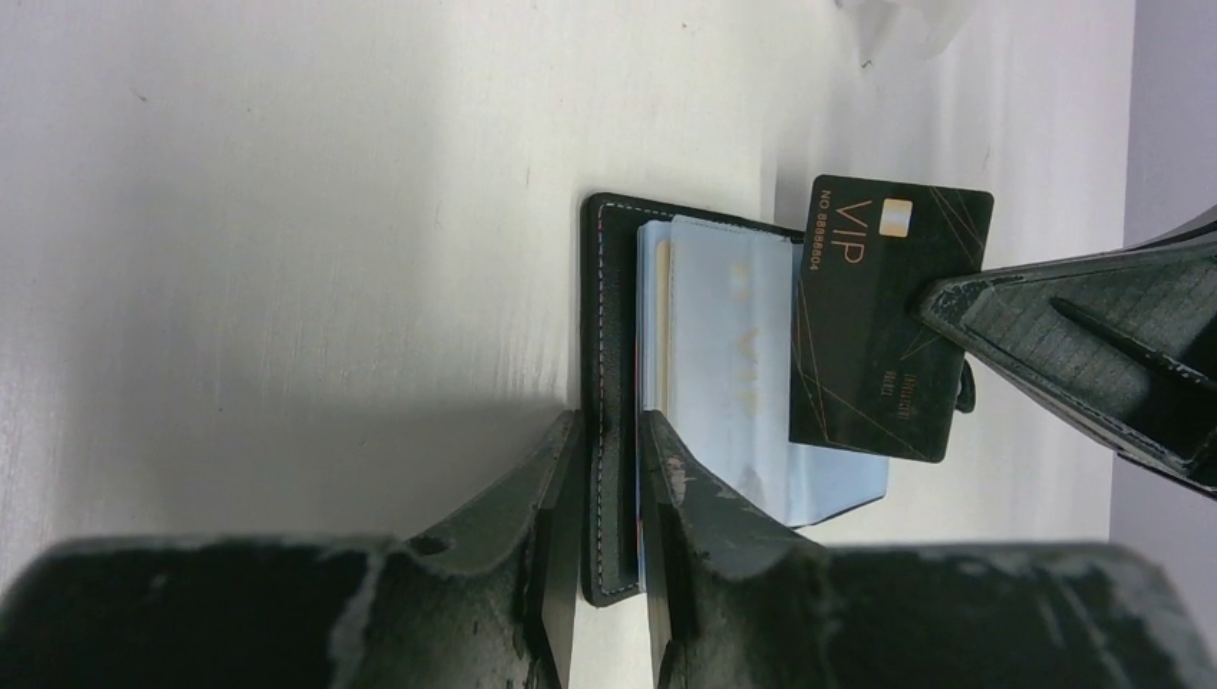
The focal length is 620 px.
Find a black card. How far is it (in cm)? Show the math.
Position in the image: (897, 233)
Edge pixels: (861, 450), (905, 183)
Apparent size = √((905 - 861)² + (450 - 183)²) = 271 px
True size ≈ 8.3 cm
Distance = focal length × true size / apparent size = 620 × 8.3 / 271 = 19.0 cm
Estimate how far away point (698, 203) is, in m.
0.182
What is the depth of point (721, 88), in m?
0.189
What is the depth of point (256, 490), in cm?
10.8
